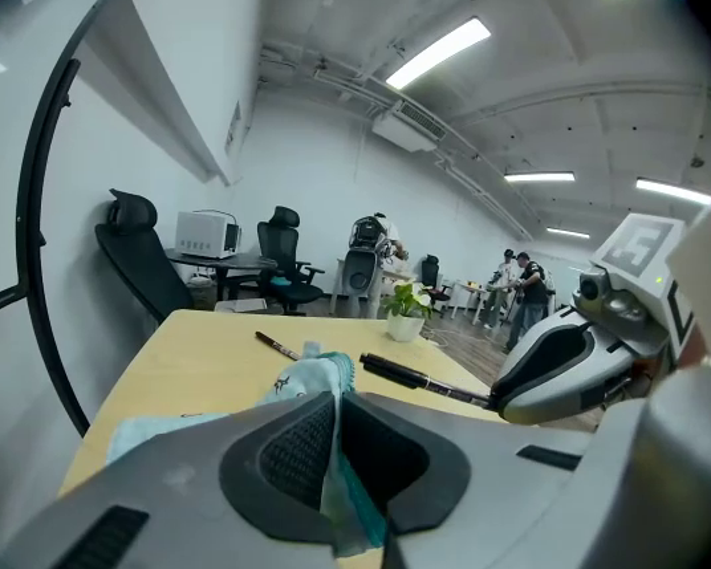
- Camera-wise, pixel [272, 293] or pixel [175, 151], which is closer?
Options: pixel [175, 151] | pixel [272, 293]
- pixel [175, 151]
- At what distance from the camera does pixel [259, 195] appear?
Options: 8ft | 13ft
- 8ft
- What is the depth value of pixel [204, 158]?
Options: 6ft | 8ft | 4ft | 12ft
- 4ft
- I'm checking: pixel [433, 324] further than 17ft from the camera?
Options: Yes | No
- No
- Is pixel [323, 153] nearer to the camera than pixel [418, 216], or the other way round?
Options: pixel [418, 216] | pixel [323, 153]
- pixel [323, 153]
- If I drew a straight line from pixel [418, 216] to pixel [175, 151], how long would it be?
Options: 6ft | 12ft | 26ft
- 12ft
